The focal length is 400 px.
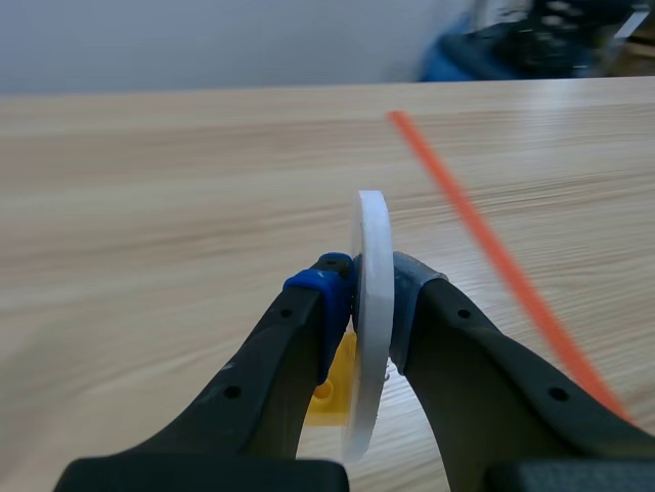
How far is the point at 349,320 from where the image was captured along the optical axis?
5.82 inches

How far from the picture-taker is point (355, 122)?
41.2 cm

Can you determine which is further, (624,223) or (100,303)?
(624,223)

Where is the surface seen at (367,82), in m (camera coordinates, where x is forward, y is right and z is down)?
(1.381, 0.128, -0.591)

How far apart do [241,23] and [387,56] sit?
0.738 meters

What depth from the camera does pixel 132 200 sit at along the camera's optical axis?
30.1 cm

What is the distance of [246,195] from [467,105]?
11.78 inches

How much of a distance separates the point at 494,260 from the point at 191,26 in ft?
2.236

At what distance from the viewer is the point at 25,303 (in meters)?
0.236

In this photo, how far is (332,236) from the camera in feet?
0.997

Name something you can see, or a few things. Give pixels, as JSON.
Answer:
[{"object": "yellow brick", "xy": [336, 381]}]

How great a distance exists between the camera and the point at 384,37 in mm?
1303

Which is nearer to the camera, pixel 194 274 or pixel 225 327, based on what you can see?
pixel 225 327

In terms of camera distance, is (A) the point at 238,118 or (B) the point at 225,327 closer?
(B) the point at 225,327

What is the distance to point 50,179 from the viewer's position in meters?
0.304

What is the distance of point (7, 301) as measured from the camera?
23.5cm

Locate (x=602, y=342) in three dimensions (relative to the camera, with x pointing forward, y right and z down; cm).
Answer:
(27.1, 18.5, 6.0)

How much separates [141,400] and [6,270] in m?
0.129
